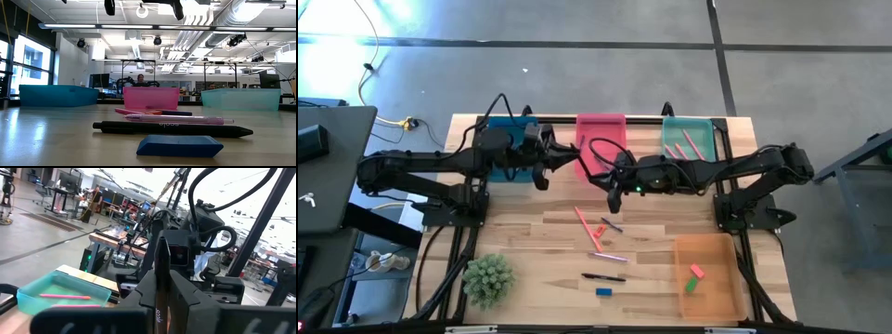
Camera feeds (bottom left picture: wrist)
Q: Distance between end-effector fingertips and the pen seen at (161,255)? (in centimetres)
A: The pen seen at (161,255) is 2.5cm away.
